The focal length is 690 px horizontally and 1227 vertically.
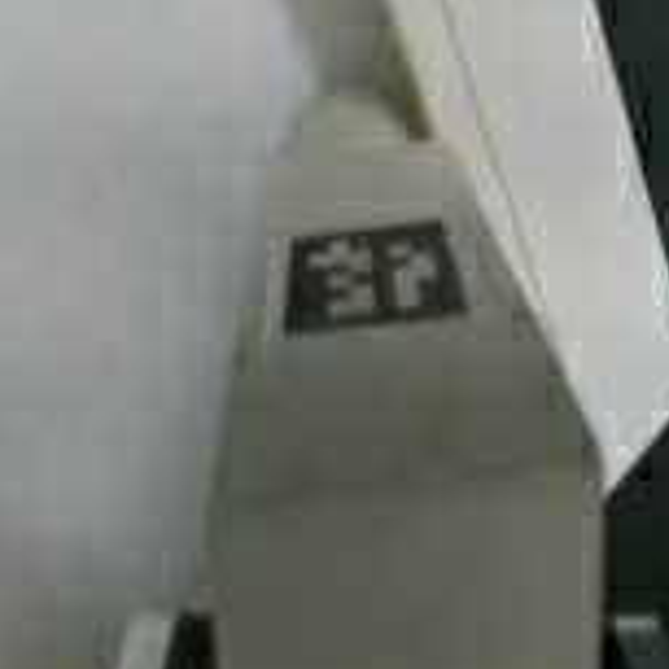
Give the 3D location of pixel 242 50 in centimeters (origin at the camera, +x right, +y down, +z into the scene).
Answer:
(-1.8, -3.1, 13.4)

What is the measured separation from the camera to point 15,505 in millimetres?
150

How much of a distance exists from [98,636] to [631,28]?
0.450 feet

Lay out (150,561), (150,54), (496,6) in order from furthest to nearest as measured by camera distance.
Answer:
1. (150,561)
2. (150,54)
3. (496,6)

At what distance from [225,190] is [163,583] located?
5.3 cm

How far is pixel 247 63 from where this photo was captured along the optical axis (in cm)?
13.5

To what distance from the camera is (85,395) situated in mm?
147

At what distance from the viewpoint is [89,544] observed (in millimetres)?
153

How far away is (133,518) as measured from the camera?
0.15 m

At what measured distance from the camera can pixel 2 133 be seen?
0.440 feet

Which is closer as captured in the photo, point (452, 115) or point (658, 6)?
point (452, 115)

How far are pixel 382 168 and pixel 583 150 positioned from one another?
0.123 ft

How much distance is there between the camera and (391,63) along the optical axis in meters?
0.14

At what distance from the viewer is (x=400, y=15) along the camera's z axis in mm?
111

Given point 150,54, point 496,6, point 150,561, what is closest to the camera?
point 496,6

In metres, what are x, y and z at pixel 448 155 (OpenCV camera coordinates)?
(0.019, -0.016, 0.112)

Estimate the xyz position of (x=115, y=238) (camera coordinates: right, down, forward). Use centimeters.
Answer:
(-4.4, -1.1, 14.0)

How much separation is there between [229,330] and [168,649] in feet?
0.21

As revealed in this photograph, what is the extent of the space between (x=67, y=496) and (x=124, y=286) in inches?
1.18

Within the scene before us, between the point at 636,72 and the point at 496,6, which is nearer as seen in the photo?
the point at 496,6

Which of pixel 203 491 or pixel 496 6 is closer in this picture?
pixel 496 6

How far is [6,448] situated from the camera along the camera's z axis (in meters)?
0.15
